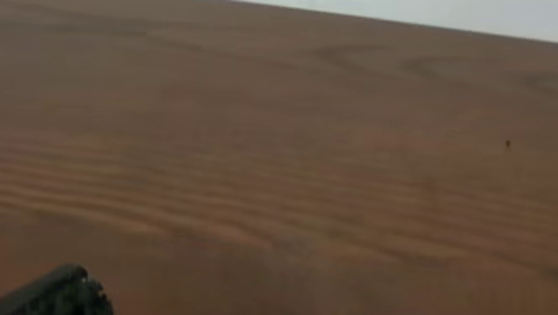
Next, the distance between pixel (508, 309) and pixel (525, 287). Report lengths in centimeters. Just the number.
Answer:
2.1
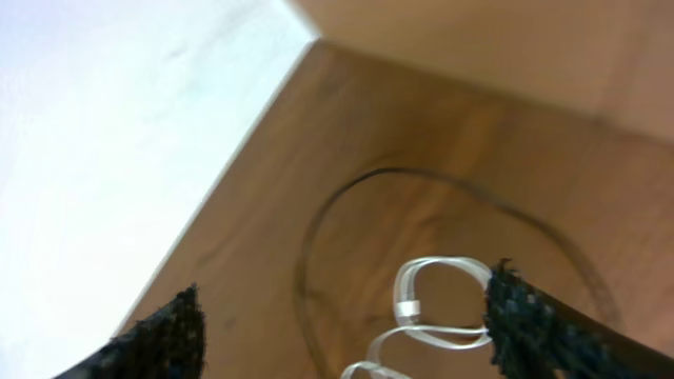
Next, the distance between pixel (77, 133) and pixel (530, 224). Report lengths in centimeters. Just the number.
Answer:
49.8
